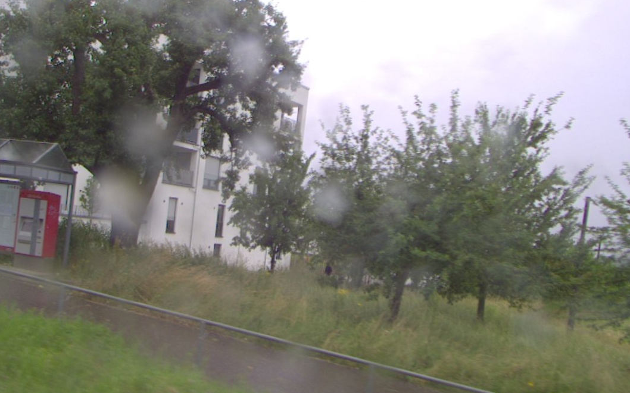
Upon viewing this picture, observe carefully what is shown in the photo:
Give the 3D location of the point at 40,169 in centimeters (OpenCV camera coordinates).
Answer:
(-630, -60, 1308)

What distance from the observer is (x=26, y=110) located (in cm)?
1410

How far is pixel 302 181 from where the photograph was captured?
82.8ft

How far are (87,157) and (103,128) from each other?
966mm

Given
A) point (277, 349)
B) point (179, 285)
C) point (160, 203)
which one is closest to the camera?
point (277, 349)

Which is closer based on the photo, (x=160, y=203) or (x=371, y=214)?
(x=371, y=214)

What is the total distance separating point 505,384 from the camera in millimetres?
10273

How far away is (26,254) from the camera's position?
13915mm

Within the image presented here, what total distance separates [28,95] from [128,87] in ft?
7.72

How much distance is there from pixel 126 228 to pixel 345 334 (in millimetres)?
9446

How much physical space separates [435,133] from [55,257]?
989 centimetres

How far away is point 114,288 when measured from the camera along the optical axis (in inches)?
474

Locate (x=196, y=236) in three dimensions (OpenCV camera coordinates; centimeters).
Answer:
(-864, 285, 4216)

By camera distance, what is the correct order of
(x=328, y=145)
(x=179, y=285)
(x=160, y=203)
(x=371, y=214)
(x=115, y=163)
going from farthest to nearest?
(x=160, y=203) > (x=115, y=163) > (x=328, y=145) > (x=371, y=214) > (x=179, y=285)

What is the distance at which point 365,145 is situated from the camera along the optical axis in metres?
16.3

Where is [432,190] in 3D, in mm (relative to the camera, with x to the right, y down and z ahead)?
(2984, -127, 15466)

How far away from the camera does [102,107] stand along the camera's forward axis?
14.5 m

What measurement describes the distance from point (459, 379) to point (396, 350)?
1.31m

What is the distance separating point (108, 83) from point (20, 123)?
2.54 m

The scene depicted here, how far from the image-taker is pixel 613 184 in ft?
50.9

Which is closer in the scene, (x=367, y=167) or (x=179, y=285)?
(x=179, y=285)

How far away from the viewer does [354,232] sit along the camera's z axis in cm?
1494

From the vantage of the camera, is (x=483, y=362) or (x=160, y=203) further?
(x=160, y=203)
